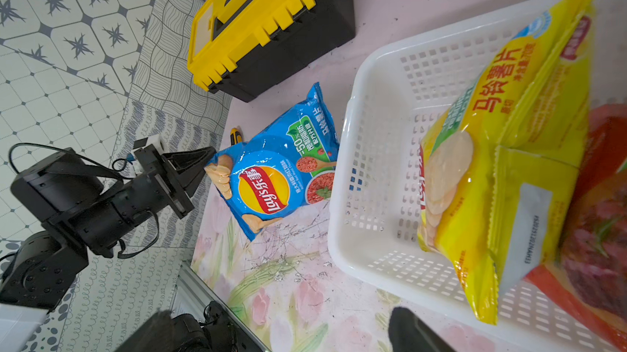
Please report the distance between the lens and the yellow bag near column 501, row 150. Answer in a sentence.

The yellow bag near column 501, row 150 sits about 14.4 centimeters away.

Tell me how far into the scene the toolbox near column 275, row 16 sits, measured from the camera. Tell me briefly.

41.0 centimeters or so.

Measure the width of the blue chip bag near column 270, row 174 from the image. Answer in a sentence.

I'd estimate 12.9 centimeters.

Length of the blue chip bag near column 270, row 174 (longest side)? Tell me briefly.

Probably 19.9 centimeters.

